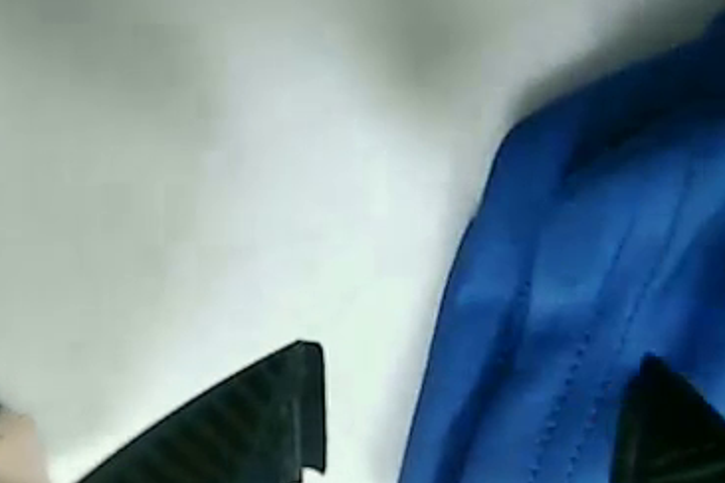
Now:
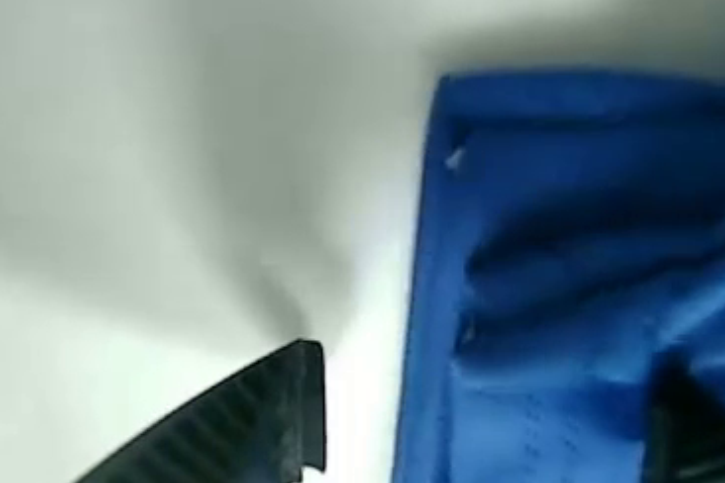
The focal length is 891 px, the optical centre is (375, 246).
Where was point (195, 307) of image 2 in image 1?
[254, 104]
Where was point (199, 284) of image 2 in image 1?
[262, 84]
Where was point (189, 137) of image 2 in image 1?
out of view
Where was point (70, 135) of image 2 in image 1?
out of view
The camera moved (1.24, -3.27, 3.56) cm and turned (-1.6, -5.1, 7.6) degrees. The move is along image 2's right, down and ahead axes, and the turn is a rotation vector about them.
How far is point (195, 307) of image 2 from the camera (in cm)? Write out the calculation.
Same point in image 1: (254, 104)
Lens distortion: small
Without the rotation = (254, 104) rotated by (1.6, 5.1, -7.6) degrees = (314, 92)
Parallax in y = 92 - 307 = -215 px
Pixels from centre = 92 - 246 = -154 px
Depth = (focal length × move down - pixels from centre × move ahead) / parallax = (891 × (-3.27) - (-154) × 3.56) / (-215) = (-2913.57 - (-548.24)) / (-215) = -2365.33 / (-215) = 11.0 cm
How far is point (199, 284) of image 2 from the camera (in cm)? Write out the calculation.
Same point in image 1: (262, 84)
Lens distortion: small
Without the rotation = (262, 84) rotated by (1.6, 5.1, -7.6) degrees = (319, 71)
Parallax in y = 71 - 284 = -213 px
Pixels from centre = 71 - 246 = -175 px
Depth = (focal length × move down - pixels from centre × move ahead) / parallax = (891 × (-3.27) - (-175) × 3.56) / (-213) = (-2913.57 - (-623)) / (-213) = -2290.57 / (-213) = 10.8 cm
